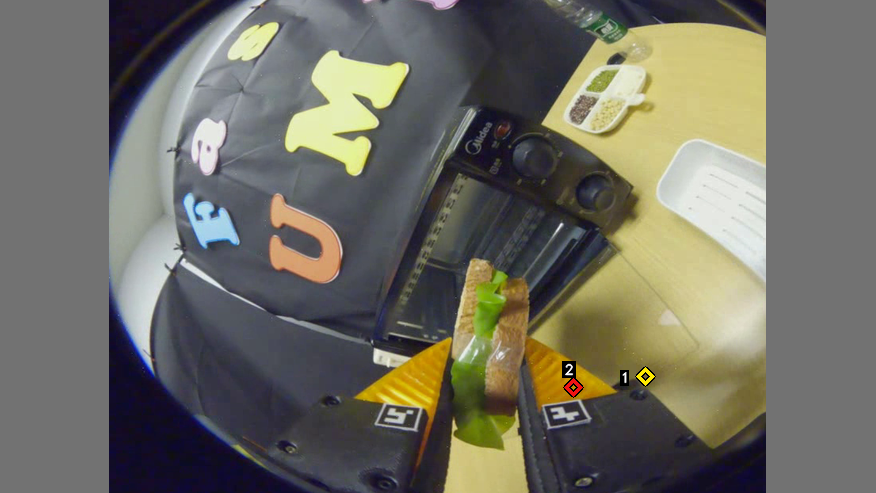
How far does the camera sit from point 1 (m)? roughly 0.140 m
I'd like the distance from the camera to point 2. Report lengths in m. roughly 0.075 m
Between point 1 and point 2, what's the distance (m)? roughly 0.159 m
